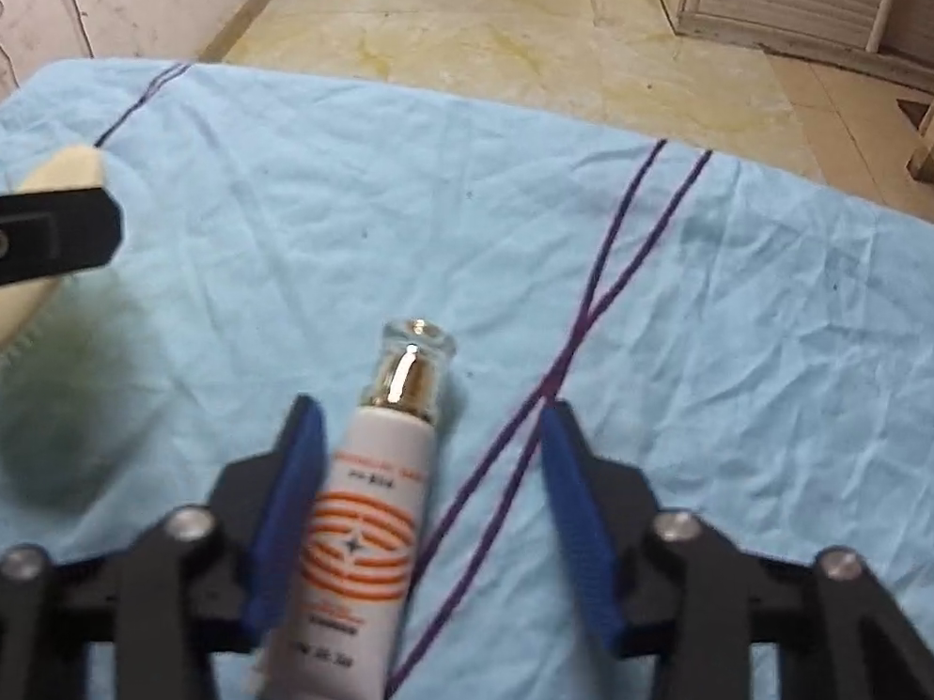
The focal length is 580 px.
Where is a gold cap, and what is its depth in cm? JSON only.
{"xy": [418, 350], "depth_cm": 12.7}
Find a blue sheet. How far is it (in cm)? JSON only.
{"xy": [815, 367], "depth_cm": 12.8}
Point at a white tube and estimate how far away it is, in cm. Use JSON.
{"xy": [329, 656], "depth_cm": 9.3}
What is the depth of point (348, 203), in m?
0.174
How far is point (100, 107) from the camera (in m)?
0.226
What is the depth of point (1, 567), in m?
0.058
